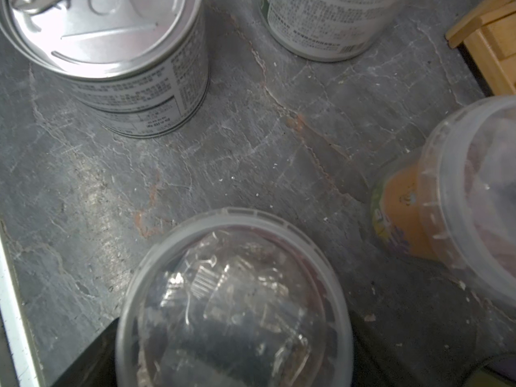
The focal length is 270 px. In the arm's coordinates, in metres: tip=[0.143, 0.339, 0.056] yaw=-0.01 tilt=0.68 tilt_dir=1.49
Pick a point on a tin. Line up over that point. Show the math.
Tin: pixel (97, 9)
Spot straight below the gripper: (230, 307)
Offset right in the image: about -0.053 m
Offset up in the image: about 0.106 m
Image right, in the arm's axes = (cos(yaw), sin(yaw)) = (cos(-0.01), sin(-0.01)) = (1.000, -0.010)
Image up, in the arm's axes = (-sin(yaw), cos(yaw)) = (0.010, 1.000)
Move = offset right * image right + offset up * image up = -0.053 * (1.000, -0.010) + 0.106 * (0.010, 1.000) = (-0.052, 0.107) m
Target = tip + move = (0.143, 0.339) + (-0.052, 0.107) = (0.091, 0.446) m
Distance to move = sqrt((-0.052)^2 + 0.107^2) = 0.119 m
Already lined up (within 0.02 m)? 0.119 >= 0.02, so no
